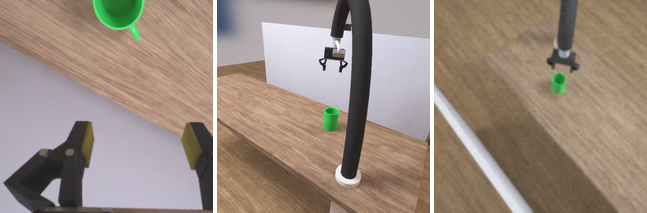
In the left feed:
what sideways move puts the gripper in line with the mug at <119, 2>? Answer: Should be 22 mm left.
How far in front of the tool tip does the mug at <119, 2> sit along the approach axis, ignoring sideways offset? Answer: 280 mm ahead.
